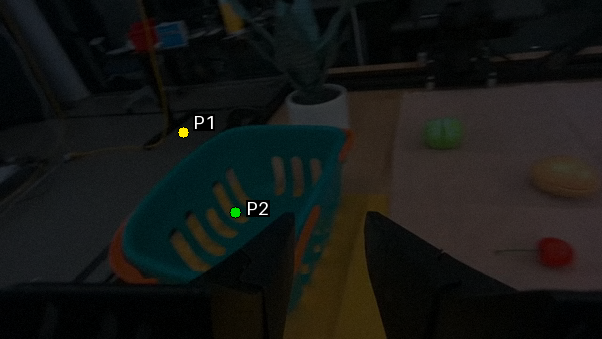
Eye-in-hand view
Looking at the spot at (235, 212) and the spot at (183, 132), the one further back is the spot at (183, 132).
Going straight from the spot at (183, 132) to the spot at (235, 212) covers 2.6 metres.
